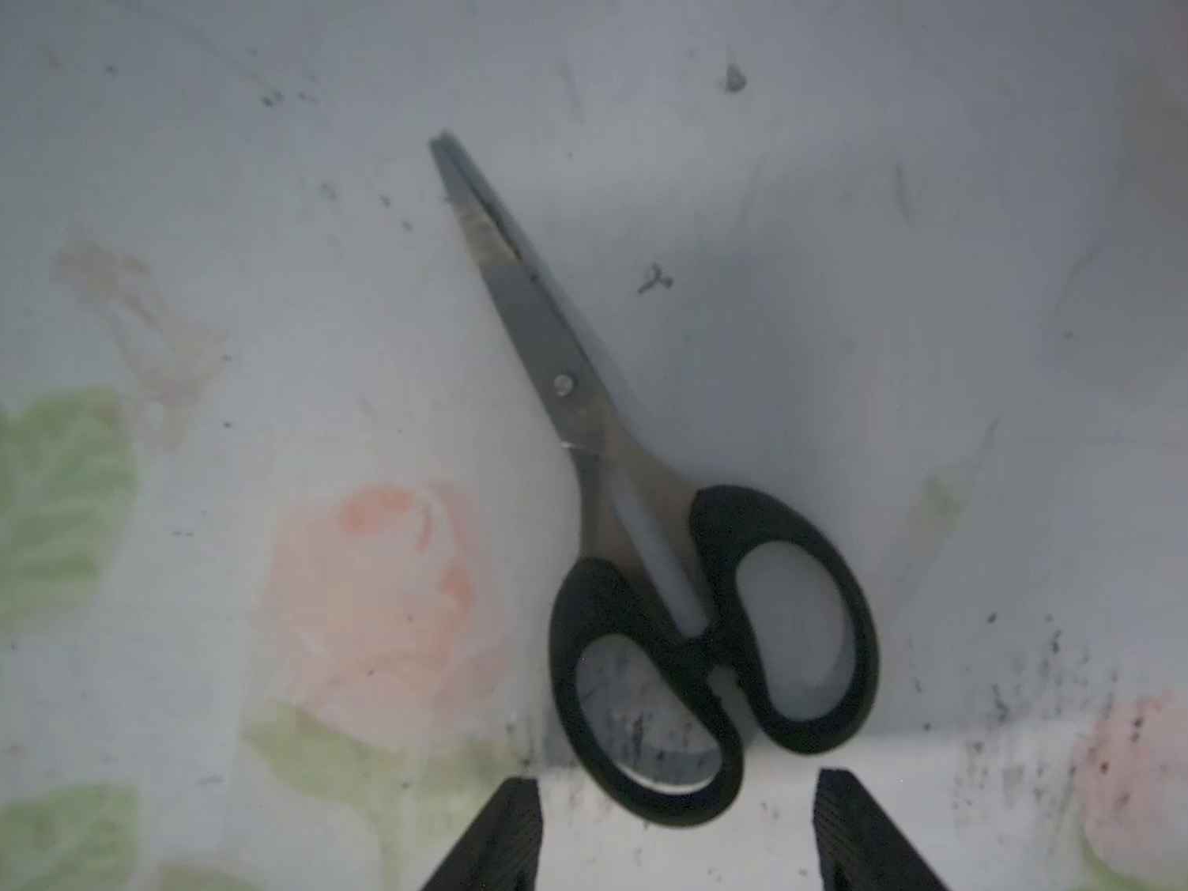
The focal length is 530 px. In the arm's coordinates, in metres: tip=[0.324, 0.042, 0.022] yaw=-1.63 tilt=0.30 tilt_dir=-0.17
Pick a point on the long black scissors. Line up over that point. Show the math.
Long black scissors: at (722, 522)
Spot straight below the gripper: (661, 749)
Offset right in the image: about 0.010 m
Offset up in the image: about 0.044 m
Image right, in the arm's axes = (cos(yaw), sin(yaw)) = (cos(-1.63), sin(-1.63)) = (-0.059, -0.998)
Image up, in the arm's axes = (-sin(yaw), cos(yaw)) = (0.998, -0.059)
Move = offset right * image right + offset up * image up = 0.010 * (-0.059, -0.998) + 0.044 * (0.998, -0.059) = (0.043, -0.013) m
New position = tip + move = (0.324, 0.042) + (0.043, -0.013) = (0.367, 0.029) m
Distance to move = sqrt(0.043^2 + (-0.013)^2) = 0.045 m
Already lined up (within 0.02 m)? 0.045 >= 0.02, so no
